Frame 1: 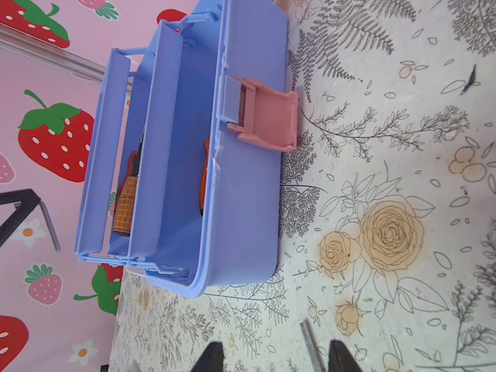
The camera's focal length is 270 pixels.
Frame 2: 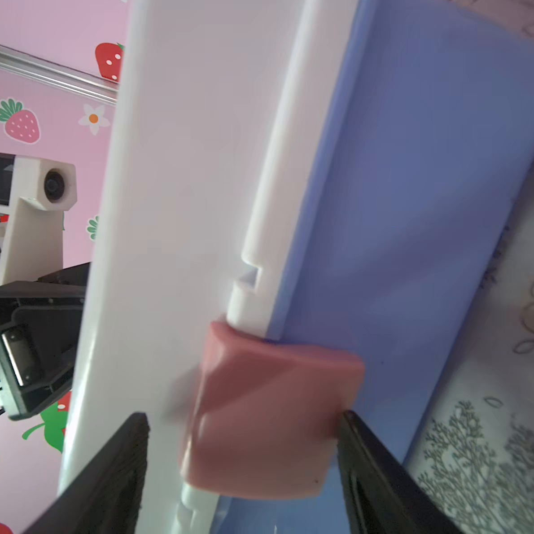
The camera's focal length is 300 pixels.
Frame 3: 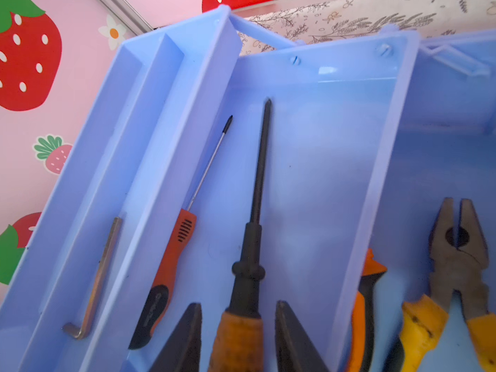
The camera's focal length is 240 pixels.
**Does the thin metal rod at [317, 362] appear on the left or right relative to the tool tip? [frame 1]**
It's right for the thin metal rod at [317, 362].

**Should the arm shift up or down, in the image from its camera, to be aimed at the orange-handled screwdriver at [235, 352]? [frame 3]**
Head down to aim at the orange-handled screwdriver at [235, 352].

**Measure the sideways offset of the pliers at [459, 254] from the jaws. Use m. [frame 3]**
0.124 m right to line up with the pliers at [459, 254].

